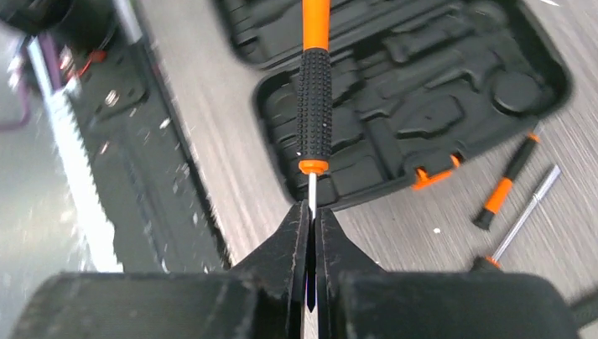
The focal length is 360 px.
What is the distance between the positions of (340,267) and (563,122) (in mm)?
330

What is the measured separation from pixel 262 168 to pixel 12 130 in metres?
0.299

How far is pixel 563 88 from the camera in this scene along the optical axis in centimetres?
27.6

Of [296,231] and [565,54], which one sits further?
[565,54]

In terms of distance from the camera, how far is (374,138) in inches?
12.74

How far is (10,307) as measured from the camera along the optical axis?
39.9 cm

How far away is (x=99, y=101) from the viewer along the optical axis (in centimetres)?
40.5

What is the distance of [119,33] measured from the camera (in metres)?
0.411

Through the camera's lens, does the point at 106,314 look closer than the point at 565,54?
Yes

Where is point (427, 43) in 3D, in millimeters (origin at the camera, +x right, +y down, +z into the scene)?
(114, -113, 317)

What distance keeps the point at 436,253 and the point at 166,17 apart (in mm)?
377

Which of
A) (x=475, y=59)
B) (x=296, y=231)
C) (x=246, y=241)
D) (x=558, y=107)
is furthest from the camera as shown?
(x=246, y=241)

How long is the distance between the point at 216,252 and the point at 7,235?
243 millimetres

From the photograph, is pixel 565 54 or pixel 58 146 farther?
pixel 58 146

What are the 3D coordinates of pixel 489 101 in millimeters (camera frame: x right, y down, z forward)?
(164, -59, 303)

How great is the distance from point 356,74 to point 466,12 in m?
0.118

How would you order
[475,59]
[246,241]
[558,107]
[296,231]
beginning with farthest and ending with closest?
[246,241], [475,59], [558,107], [296,231]

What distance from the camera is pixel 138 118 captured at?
1.301ft

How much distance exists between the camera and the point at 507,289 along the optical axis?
0.032 m

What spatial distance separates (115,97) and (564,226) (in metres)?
0.458

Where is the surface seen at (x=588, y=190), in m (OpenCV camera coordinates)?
(0.253, 0.018, 0.301)

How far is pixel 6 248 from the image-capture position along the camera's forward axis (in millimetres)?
409

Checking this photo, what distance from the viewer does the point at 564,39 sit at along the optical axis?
0.320 meters
